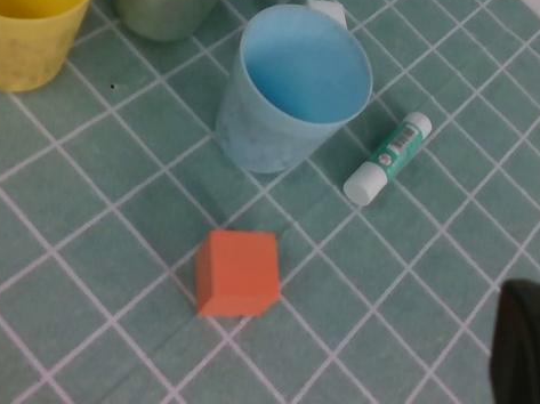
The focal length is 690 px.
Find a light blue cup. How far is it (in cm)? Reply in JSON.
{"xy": [299, 83], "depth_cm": 42.4}
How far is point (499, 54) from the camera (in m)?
0.559
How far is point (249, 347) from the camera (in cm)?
37.6
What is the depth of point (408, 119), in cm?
47.2
